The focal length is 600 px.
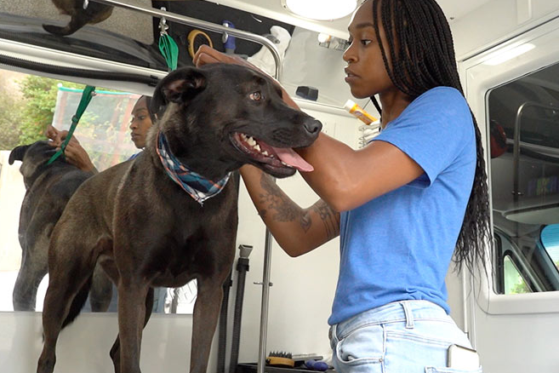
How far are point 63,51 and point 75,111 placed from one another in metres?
0.27

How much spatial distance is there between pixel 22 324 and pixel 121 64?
1.19 meters

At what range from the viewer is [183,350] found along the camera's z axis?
2625 mm

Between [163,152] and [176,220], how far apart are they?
194 millimetres

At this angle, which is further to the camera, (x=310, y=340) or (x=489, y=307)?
(x=310, y=340)

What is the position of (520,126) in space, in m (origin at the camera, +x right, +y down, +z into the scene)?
(1.00, -0.25, 2.46)

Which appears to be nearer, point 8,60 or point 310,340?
point 8,60

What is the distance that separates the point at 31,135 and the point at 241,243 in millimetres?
1036

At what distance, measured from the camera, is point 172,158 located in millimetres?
1452

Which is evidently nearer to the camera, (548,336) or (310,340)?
(548,336)

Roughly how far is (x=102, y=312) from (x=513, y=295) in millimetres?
1661

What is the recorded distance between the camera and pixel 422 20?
118 cm

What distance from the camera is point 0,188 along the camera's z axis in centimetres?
242

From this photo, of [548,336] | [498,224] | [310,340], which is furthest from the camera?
[310,340]

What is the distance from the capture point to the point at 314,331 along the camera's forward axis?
9.84ft

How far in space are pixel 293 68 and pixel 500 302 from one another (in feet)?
4.94

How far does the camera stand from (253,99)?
1.31m

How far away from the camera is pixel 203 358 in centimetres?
163

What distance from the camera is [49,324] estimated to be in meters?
2.03

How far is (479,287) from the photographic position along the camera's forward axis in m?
2.51

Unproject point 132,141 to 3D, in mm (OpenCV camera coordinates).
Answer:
(-649, -197, 2662)

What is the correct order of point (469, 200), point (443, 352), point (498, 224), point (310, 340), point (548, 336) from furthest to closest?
point (310, 340) > point (498, 224) > point (548, 336) > point (469, 200) > point (443, 352)

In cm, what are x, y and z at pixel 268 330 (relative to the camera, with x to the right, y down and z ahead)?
(-5, 70, 289)
